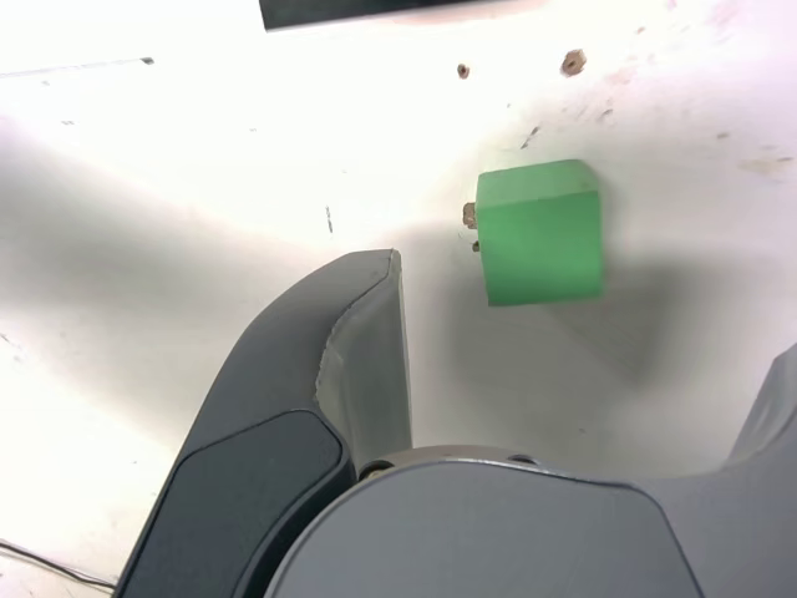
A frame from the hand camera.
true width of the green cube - 1.5 inches
